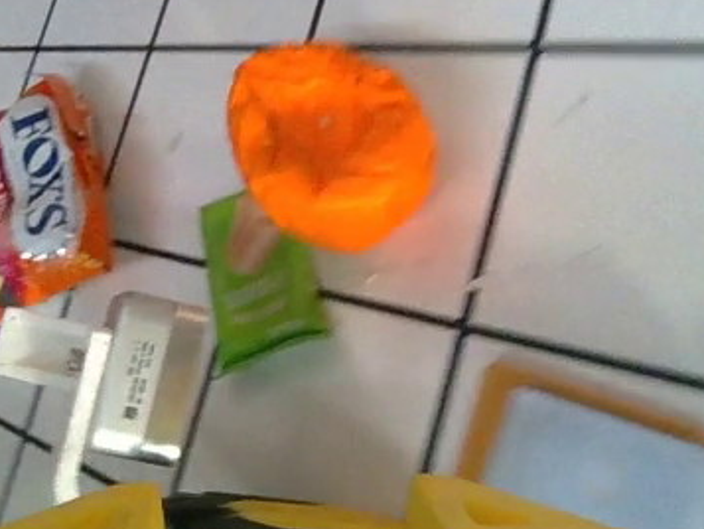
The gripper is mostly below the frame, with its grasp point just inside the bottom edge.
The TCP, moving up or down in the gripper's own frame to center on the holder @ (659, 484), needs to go 7.8 cm down.
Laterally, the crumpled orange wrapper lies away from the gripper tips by 2.0 cm to the right.
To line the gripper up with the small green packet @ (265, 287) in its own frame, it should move 0.2 cm to the left and 7.5 cm down.
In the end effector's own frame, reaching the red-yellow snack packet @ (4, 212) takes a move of 12.4 cm to the left, 8.0 cm down and 26.1 cm forward.
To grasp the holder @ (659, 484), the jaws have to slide right.
